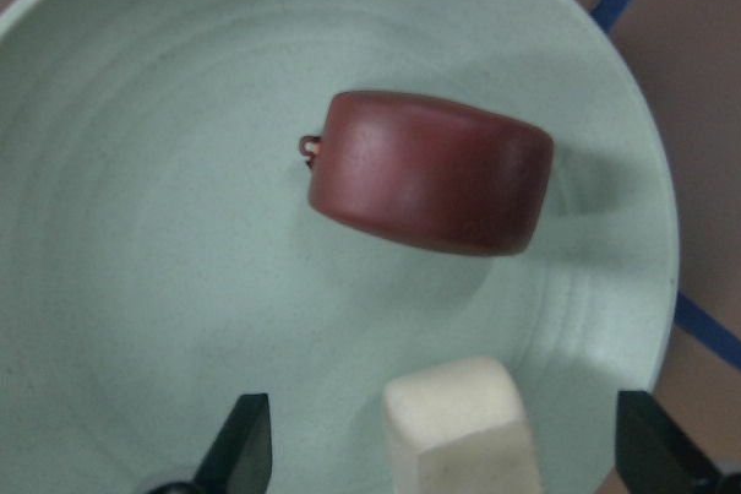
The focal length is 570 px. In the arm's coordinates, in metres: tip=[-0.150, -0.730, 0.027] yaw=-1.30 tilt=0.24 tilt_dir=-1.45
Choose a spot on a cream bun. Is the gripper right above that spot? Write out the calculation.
Cream bun: pixel (463, 425)
Where the gripper would land: (439, 405)
Gap right in the image ≈ 0.000 m
Gap up in the image ≈ 0.006 m, ignoring height (the point only appears below the landing spot because of the viewpoint)
Image right, in the arm's axes = (cos(yaw), sin(yaw)) = (cos(-1.30), sin(-1.30)) = (0.267, -0.964)
Image up, in the arm's axes = (-sin(yaw), cos(yaw)) = (0.964, 0.267)
Move = gap right * image right + gap up * image up = 0.000 * (0.267, -0.964) + 0.006 * (0.964, 0.267) = (0.006, 0.002) m
Goal = tip + move = (-0.150, -0.730) + (0.006, 0.002) = (-0.144, -0.728) m
Length of the move = sqrt(0.006^2 + 0.002^2) = 0.006 m
Lined up (within 0.02 m)? 0.006 < 0.02, so yes
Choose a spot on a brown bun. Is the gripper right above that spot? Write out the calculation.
Brown bun: pixel (429, 172)
Where the gripper would land: (439, 405)
Gap right in the image ≈ -0.009 m
Gap up in the image ≈ 0.068 m
Image right, in the arm's axes = (cos(yaw), sin(yaw)) = (cos(-1.30), sin(-1.30)) = (0.267, -0.964)
Image up, in the arm's axes = (-sin(yaw), cos(yaw)) = (0.964, 0.267)
Move = gap right * image right + gap up * image up = -0.009 * (0.267, -0.964) + 0.068 * (0.964, 0.267) = (0.063, 0.027) m
Goal = tip + move = (-0.150, -0.730) + (0.063, 0.027) = (-0.087, -0.703) m
Length of the move = sqrt(0.063^2 + 0.027^2) = 0.069 m
Lined up (within 0.02 m)? 0.069 >= 0.02, so no
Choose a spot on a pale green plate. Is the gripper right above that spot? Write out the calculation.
Pale green plate: pixel (136, 273)
Where the gripper would land: (439, 405)
Gap right in the image ≈ -0.080 m
Gap up in the image ≈ 0.041 m
Image right, in the arm's axes = (cos(yaw), sin(yaw)) = (cos(-1.30), sin(-1.30)) = (0.267, -0.964)
Image up, in the arm's axes = (-sin(yaw), cos(yaw)) = (0.964, 0.267)
Move = gap right * image right + gap up * image up = -0.080 * (0.267, -0.964) + 0.041 * (0.964, 0.267) = (0.018, 0.088) m
Goal = tip + move = (-0.150, -0.730) + (0.018, 0.088) = (-0.132, -0.642) m
Length of the move = sqrt(0.018^2 + 0.088^2) = 0.090 m
Lined up (within 0.02 m)? 0.090 >= 0.02, so no
